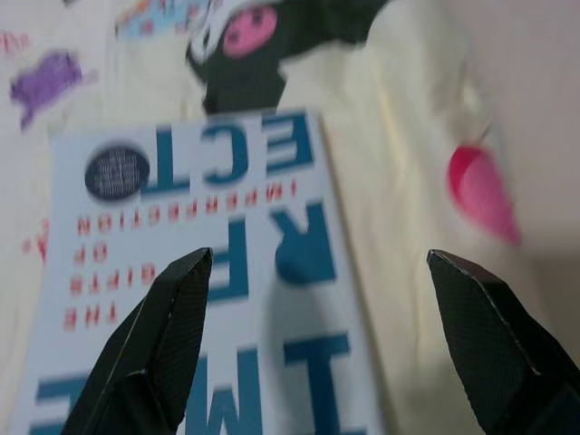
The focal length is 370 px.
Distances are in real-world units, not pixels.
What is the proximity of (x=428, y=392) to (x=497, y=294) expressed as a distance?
61 mm

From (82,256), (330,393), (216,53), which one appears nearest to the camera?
(330,393)

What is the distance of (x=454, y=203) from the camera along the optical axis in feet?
0.476

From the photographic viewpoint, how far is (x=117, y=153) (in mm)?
199

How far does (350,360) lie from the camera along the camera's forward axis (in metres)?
0.131

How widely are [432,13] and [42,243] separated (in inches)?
11.35

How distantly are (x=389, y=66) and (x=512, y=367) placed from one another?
16.6cm

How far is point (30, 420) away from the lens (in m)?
0.143

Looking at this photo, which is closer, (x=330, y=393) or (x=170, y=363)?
(x=170, y=363)

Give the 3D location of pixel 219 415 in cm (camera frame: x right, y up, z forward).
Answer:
(-2.4, -6.9, 13.0)

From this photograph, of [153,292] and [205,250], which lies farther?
[205,250]

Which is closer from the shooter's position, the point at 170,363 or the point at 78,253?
the point at 170,363

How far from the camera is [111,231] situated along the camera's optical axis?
0.182 meters

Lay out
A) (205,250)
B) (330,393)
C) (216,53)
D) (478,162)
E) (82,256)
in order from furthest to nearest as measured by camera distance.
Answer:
1. (216,53)
2. (82,256)
3. (478,162)
4. (330,393)
5. (205,250)

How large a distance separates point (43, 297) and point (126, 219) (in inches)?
1.95

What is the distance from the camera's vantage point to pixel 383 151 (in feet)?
0.571

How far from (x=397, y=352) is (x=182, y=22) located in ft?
1.028

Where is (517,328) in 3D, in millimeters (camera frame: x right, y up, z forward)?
(44, -21, 72)

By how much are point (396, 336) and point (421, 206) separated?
0.053 m

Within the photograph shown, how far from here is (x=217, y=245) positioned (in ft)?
0.553

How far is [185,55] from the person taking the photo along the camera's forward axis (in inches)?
11.52

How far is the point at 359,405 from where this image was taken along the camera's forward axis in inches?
4.86

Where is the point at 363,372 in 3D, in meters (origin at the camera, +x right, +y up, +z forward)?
(0.026, -0.054, 0.128)
